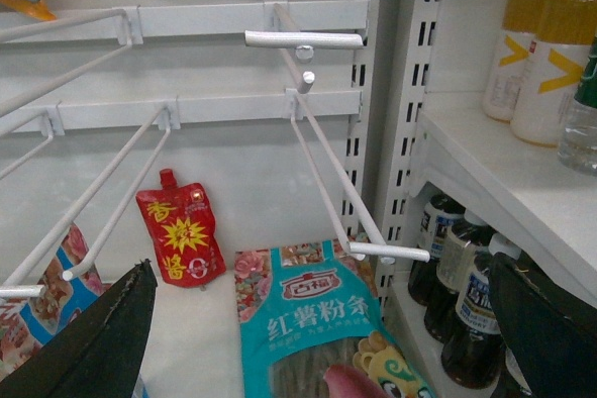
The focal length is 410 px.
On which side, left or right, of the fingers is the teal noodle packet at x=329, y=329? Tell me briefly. Hmm, right.
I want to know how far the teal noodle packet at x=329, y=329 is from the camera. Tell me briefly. 45.4 cm.
